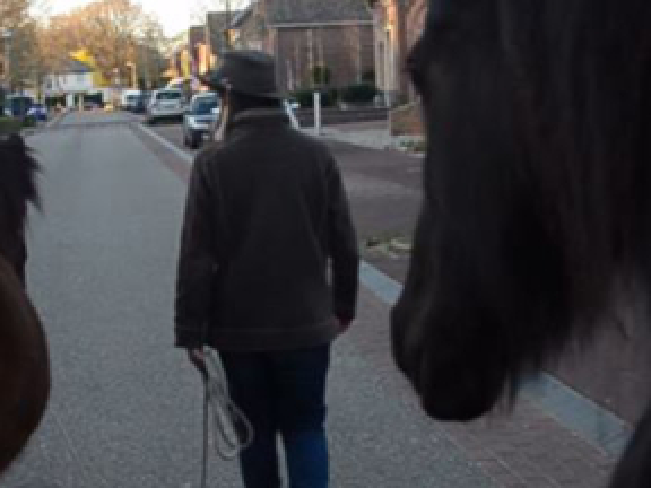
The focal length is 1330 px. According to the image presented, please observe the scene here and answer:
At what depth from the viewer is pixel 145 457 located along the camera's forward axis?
723 centimetres

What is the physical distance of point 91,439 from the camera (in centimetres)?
766

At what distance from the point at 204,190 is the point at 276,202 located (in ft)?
0.96

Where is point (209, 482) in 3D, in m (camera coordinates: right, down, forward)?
(-0.60, 1.23, 6.84)

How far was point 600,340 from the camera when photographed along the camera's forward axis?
1.76 meters

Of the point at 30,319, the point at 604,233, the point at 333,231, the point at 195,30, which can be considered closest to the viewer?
the point at 604,233

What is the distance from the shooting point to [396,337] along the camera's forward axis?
1.92 meters

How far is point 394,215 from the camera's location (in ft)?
59.8

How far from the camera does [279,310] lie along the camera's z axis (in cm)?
521

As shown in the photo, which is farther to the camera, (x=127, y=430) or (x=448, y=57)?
(x=127, y=430)

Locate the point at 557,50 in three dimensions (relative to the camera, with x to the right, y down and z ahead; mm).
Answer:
(252, -211, 1461)

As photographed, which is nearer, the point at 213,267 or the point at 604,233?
the point at 604,233

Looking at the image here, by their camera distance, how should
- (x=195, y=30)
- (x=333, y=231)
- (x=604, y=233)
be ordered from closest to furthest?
1. (x=604, y=233)
2. (x=333, y=231)
3. (x=195, y=30)

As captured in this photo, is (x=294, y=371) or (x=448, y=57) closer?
(x=448, y=57)

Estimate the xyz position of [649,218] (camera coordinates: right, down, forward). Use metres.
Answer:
(0.36, -0.03, 1.49)

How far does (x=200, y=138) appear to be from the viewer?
4529 centimetres

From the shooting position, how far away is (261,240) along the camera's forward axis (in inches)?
205

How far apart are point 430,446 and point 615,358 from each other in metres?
5.30

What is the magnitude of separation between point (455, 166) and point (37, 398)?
3197 millimetres

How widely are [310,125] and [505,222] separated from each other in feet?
166

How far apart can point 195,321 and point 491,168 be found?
3696mm

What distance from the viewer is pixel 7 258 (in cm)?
499

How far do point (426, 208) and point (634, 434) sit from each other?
0.47 m
